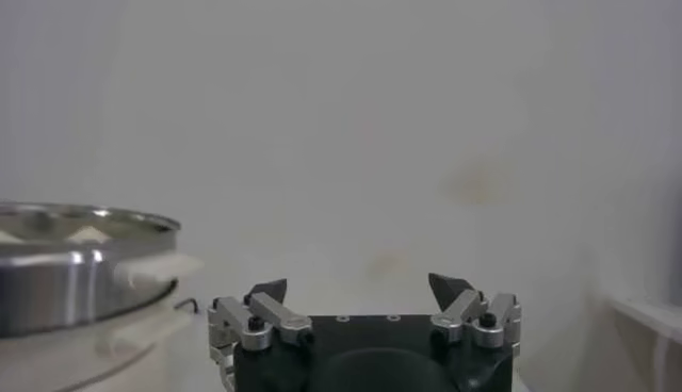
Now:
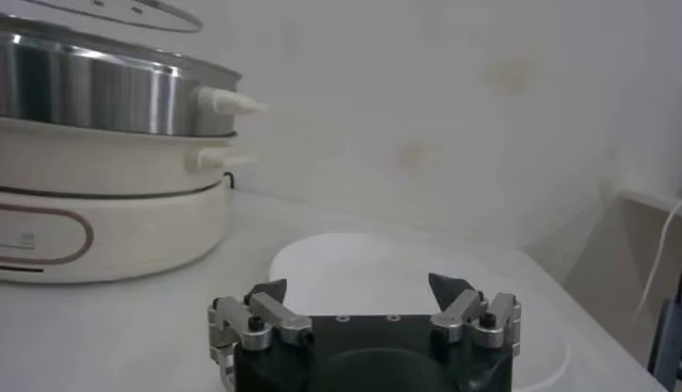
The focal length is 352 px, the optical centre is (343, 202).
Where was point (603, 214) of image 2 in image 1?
[592, 325]
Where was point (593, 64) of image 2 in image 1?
[552, 172]
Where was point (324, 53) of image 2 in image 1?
[286, 172]
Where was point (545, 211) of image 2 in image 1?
[528, 324]
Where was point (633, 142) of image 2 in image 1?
[608, 246]
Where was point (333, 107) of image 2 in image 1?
[297, 224]
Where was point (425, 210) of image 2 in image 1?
hidden
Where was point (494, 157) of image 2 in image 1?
[467, 269]
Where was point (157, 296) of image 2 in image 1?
out of view
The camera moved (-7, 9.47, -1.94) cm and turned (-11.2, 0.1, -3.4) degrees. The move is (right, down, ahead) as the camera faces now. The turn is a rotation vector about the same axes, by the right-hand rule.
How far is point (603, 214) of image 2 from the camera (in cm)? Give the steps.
Match in image 1: (592, 325)
Lens distortion: small
With the camera's turn undone = (592, 325) rotated by (11.2, -0.1, 3.4) degrees = (573, 265)
Parallax in y = 265 - 214 = 51 px
Pixels from centre = 265 - 202 = 63 px
Depth = (focal length · move down - pixels from centre · move ahead) / parallax = (352 · 9.47 - 63 · (-1.94)) / 51 = (3333.44 - (-122.22)) / 51 = 3455.66 / 51 = 67.8 cm
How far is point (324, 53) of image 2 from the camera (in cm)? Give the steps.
Match in image 1: (286, 172)
Lens distortion: small
With the camera's turn undone = (286, 172) rotated by (11.2, -0.1, 3.4) degrees = (287, 97)
Parallax in y = 97 - 53 = 44 px
Pixels from centre = 97 - 202 = -105 px
Depth = (focal length · move down - pixels from centre · move ahead) / parallax = (352 · 9.47 - (-105) · (-1.94)) / 44 = (3333.44 - 203.7) / 44 = 3129.74 / 44 = 71.1 cm
